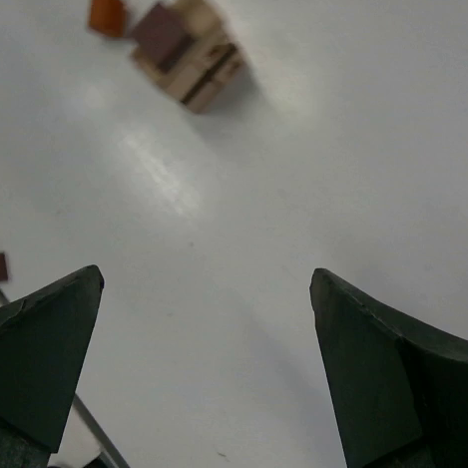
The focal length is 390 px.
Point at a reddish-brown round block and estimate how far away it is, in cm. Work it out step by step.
Location: (107, 19)
Endpoints: (91, 12), (126, 17)
Size in the image = sqrt((126 - 91)^2 + (17 - 12)^2) = 35 px
Physical size ≈ 2.9 cm
Distance = focal length * physical size / size in the image = 390 * 2.9 / 35 = 32.3 cm
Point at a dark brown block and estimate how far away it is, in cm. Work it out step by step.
Location: (161, 34)
Endpoints: (143, 19), (182, 54)
Size in the image = sqrt((182 - 143)^2 + (54 - 19)^2) = 52 px
Physical size ≈ 3.3 cm
Distance = focal length * physical size / size in the image = 390 * 3.3 / 52 = 24.8 cm
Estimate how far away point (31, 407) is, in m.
0.097
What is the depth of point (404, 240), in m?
0.301
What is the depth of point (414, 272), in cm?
30.1
